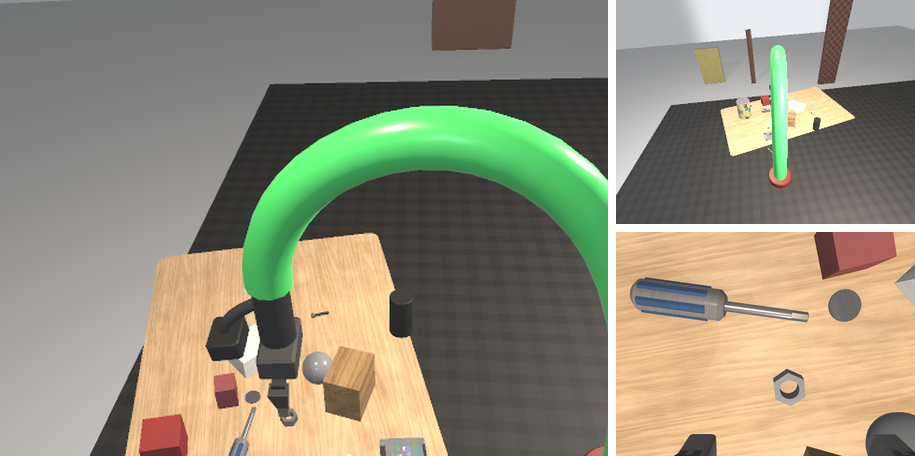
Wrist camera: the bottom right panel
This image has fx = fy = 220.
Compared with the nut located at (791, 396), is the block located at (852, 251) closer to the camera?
Yes
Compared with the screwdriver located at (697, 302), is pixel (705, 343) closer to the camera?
No
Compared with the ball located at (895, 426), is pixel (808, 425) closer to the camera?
No
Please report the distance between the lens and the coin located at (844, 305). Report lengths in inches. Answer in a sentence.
In this image, the depth of the coin located at (844, 305) is roughly 5.6 inches.
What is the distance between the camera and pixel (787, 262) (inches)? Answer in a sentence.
From where the picture was taken, pixel (787, 262) is about 5.5 inches away.
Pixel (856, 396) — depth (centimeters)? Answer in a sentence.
From the viewpoint of this photo, pixel (856, 396) is 15.3 centimeters away.
